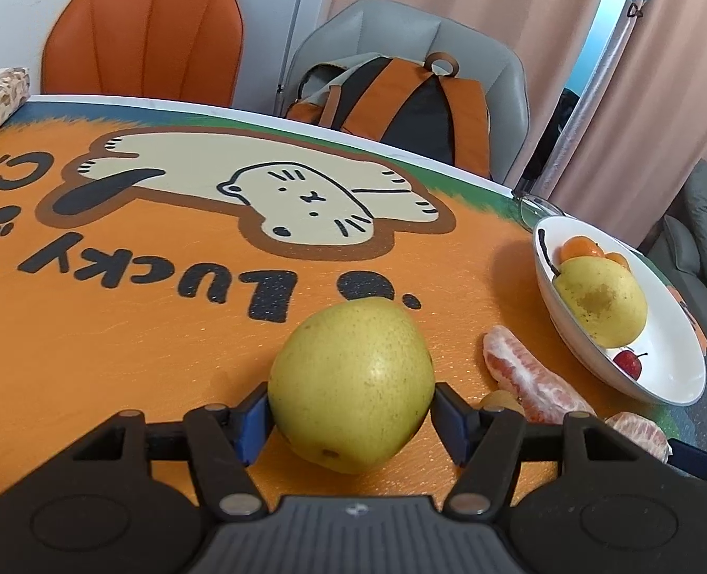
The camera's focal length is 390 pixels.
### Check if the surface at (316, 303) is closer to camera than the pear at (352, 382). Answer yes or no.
no

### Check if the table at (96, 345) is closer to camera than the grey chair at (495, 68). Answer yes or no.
yes

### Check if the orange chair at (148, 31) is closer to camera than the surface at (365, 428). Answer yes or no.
no

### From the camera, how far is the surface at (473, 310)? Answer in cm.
25.8 cm

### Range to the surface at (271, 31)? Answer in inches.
31.6 in

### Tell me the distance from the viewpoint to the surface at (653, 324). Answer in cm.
29.8 cm

